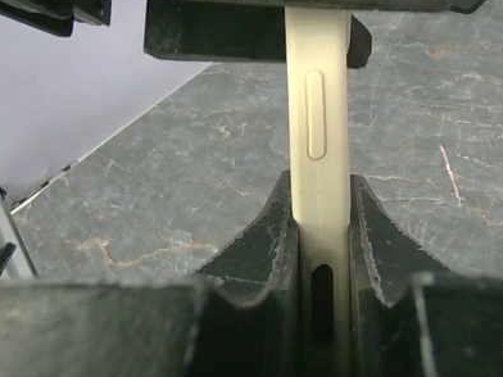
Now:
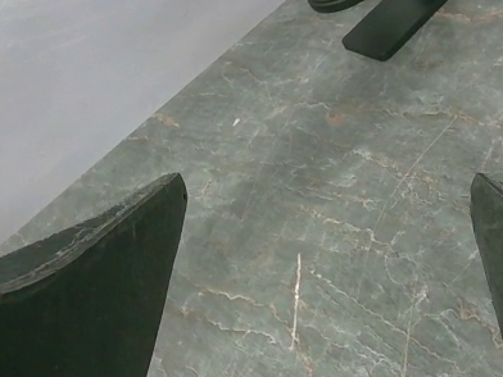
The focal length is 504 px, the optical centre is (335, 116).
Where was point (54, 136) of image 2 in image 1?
[121, 68]
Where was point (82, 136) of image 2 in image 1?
[145, 72]
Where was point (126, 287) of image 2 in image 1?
on the gripper
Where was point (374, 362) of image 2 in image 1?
out of view
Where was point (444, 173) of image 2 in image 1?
out of view
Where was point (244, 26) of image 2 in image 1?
out of view
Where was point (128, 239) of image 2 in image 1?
on the gripper
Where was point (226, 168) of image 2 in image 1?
hidden
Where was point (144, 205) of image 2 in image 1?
on the gripper
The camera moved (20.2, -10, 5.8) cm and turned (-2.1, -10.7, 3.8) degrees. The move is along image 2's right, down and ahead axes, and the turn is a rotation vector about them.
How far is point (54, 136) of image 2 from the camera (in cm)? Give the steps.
In image 1: (121, 68)
Lens distortion: small
Without the rotation = (121, 68) rotated by (2.1, 10.7, -3.8) degrees = (221, 63)
Disparity in x = 221 − 54 = 167 px
Pixels from centre = 221 − 335 = -114 px
Depth = (focal length × move right − pixels from centre × move ahead) / disparity = (504 × 20.2 − (-114) × 5.8) / 167 = (10180.8 − (-661.2)) / 167 = 10842 / 167 = 64.9 cm
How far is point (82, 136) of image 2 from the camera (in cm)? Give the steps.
In image 1: (145, 72)
Lens distortion: small
Without the rotation = (145, 72) rotated by (2.1, 10.7, -3.8) degrees = (243, 65)
Disparity in x = 243 − 82 = 161 px
Pixels from centre = 243 − 335 = -92 px
Depth = (focal length × move right − pixels from centre × move ahead) / disparity = (504 × 20.2 − (-92) × 5.8) / 161 = (10180.8 − (-533.6)) / 161 = 10714.4 / 161 = 66.5 cm
